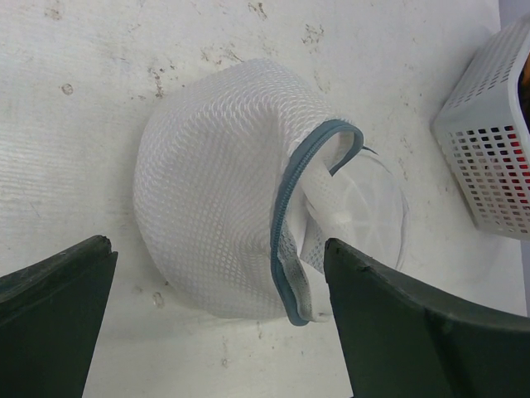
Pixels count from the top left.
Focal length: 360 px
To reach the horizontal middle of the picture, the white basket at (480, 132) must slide left.
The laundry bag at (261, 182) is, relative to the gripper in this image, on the right.
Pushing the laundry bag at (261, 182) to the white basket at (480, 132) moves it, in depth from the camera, farther
